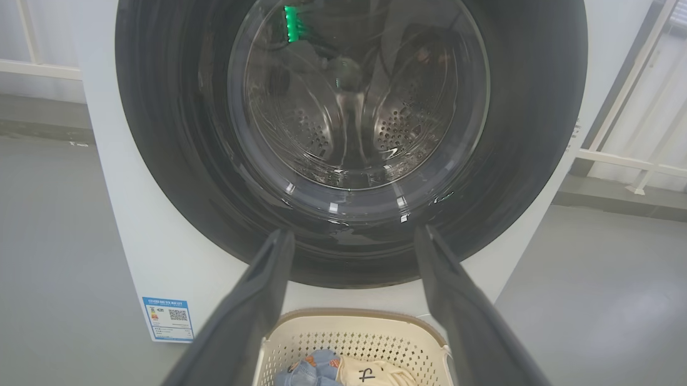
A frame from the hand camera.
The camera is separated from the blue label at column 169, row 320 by 50.4 cm.
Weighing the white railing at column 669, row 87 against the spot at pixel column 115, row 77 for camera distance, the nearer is the spot at pixel column 115, row 77.
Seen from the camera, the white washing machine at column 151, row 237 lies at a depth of 42.1 cm.
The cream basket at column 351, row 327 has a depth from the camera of 50.7 cm.
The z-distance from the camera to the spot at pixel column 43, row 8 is 101.3 cm.
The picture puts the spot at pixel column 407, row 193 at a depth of 42.4 cm.
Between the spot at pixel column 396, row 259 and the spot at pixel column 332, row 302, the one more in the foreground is the spot at pixel column 396, row 259.
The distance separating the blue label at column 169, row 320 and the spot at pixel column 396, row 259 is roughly 38.2 cm.
